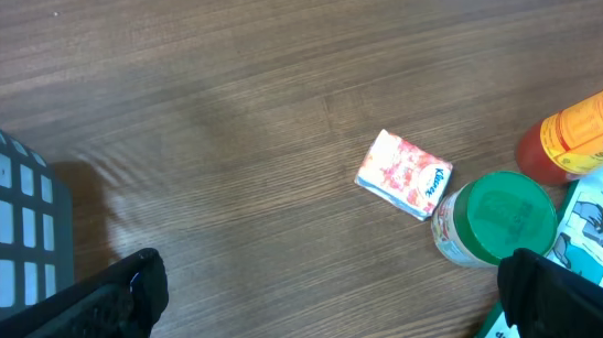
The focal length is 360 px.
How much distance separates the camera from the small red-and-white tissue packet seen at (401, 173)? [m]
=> 0.316
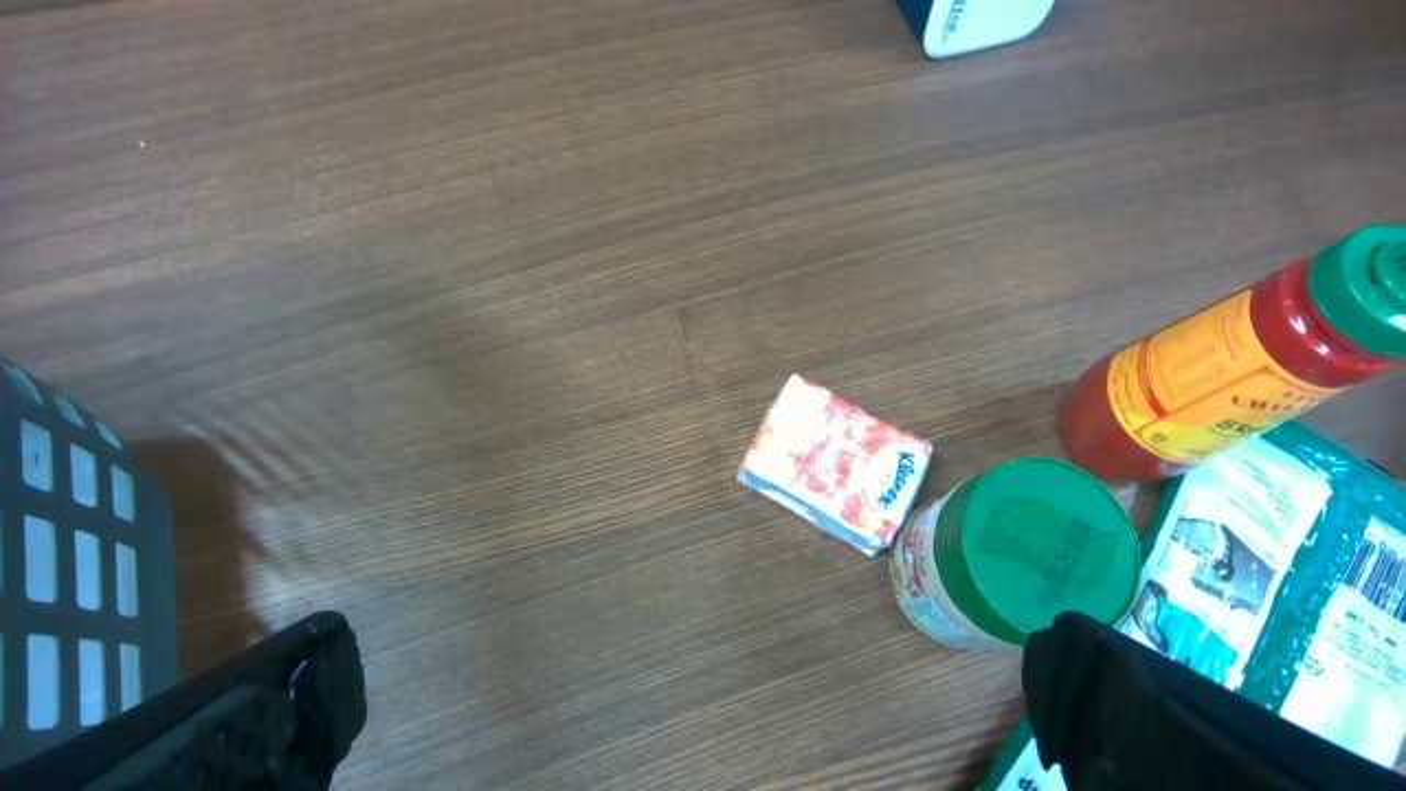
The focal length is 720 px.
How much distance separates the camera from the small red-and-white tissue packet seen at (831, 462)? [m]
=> 0.315
